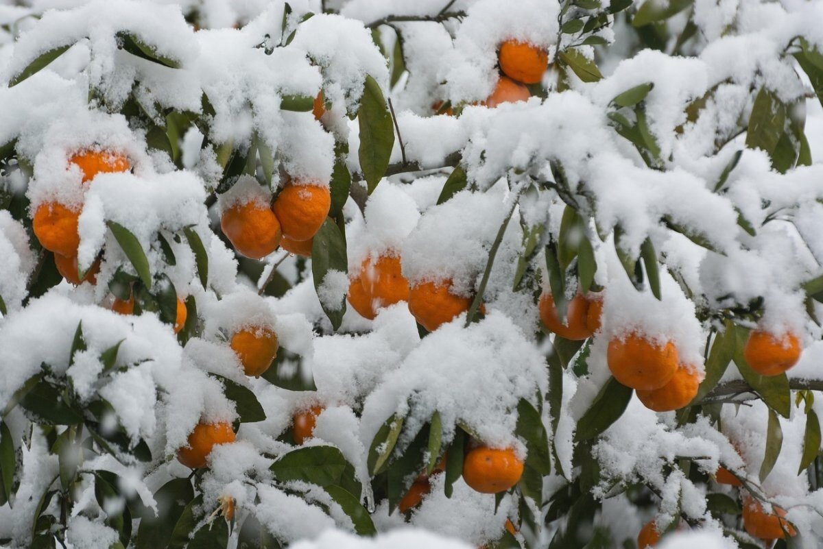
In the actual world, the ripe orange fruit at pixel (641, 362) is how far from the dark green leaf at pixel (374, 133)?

291 mm

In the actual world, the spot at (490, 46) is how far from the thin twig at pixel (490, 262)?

352 mm

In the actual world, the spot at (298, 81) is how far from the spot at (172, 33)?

99 mm

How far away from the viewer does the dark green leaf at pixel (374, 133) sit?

1046 mm

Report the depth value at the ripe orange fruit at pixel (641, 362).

912 mm

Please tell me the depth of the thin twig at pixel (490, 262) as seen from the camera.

926 mm

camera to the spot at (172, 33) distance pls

950 mm

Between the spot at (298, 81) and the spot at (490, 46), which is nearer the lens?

The spot at (298, 81)

